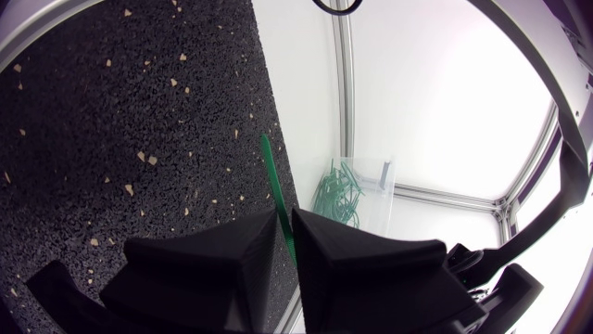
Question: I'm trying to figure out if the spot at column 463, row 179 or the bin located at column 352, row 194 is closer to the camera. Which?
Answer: The bin located at column 352, row 194.

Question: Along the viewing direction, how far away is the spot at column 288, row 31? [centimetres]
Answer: 24.8 centimetres.

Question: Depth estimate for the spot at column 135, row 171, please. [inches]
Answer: 3.8 inches.

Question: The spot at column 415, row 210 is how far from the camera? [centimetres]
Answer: 68.0 centimetres.

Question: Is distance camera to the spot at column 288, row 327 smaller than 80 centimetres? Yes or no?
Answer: Yes.

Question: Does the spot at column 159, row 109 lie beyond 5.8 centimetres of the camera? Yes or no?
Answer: Yes.

